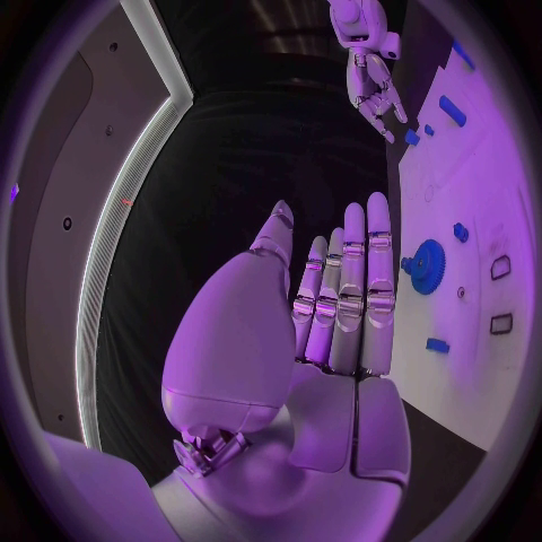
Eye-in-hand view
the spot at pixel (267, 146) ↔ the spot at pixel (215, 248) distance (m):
0.527
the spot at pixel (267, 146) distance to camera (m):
0.736
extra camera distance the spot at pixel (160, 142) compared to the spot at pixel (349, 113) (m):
0.346
